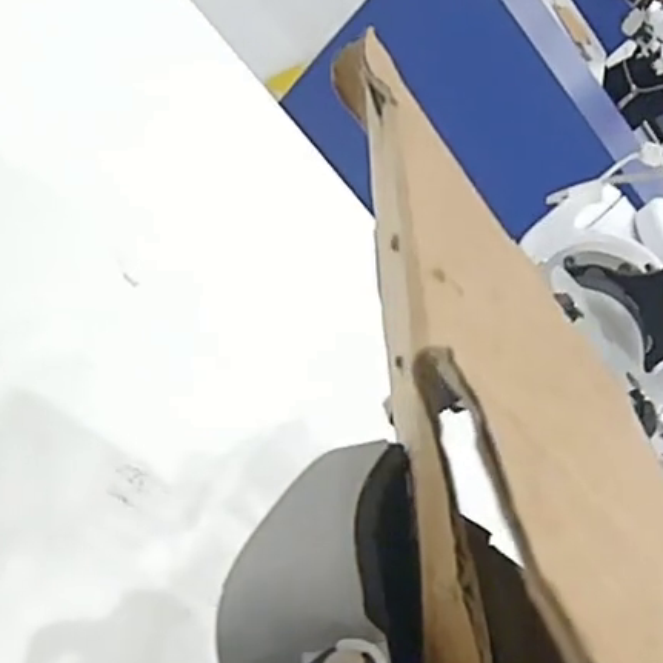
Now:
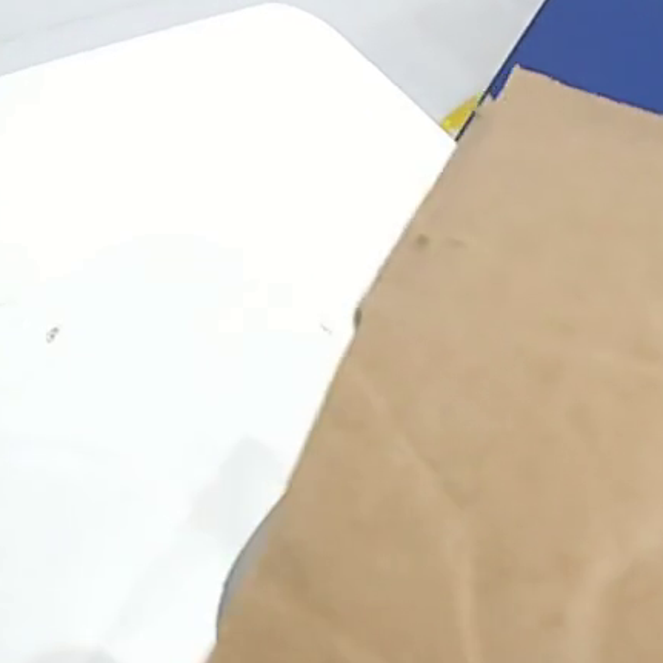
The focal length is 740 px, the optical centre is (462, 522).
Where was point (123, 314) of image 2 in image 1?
out of view
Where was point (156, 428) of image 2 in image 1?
out of view
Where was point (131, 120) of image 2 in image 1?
out of view
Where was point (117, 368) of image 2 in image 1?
out of view
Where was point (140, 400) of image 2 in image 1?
out of view
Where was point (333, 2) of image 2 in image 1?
out of view
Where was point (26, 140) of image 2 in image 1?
out of view
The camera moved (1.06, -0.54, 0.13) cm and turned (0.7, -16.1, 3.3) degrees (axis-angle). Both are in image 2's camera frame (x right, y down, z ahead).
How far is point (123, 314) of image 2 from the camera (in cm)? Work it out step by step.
In image 1: out of view, so can't triangulate
Estimated depth ≈ 38.6 cm
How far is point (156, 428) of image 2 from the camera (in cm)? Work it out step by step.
In image 1: out of view, so can't triangulate
Estimated depth ≈ 36.7 cm
